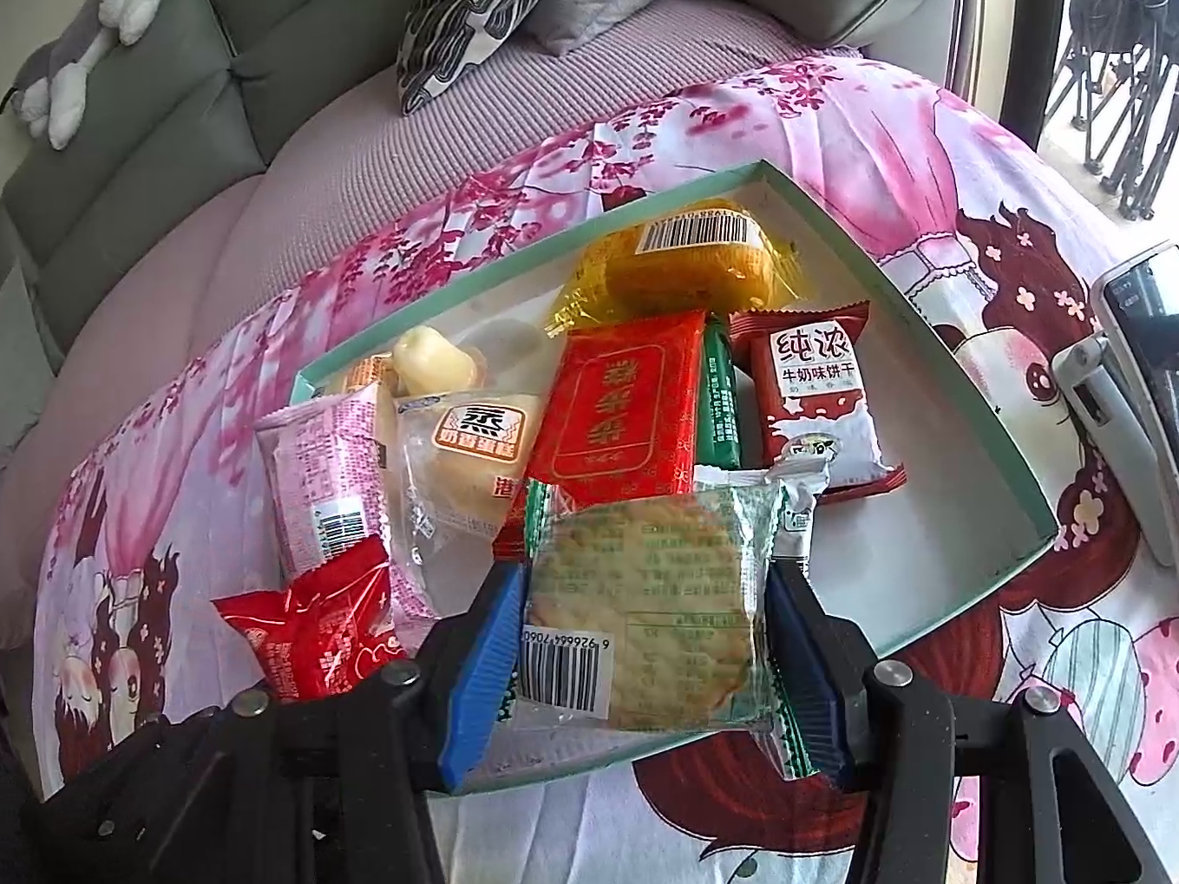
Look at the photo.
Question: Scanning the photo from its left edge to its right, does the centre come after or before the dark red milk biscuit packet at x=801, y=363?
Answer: Before.

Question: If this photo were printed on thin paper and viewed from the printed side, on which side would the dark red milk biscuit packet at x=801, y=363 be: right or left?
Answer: Right.

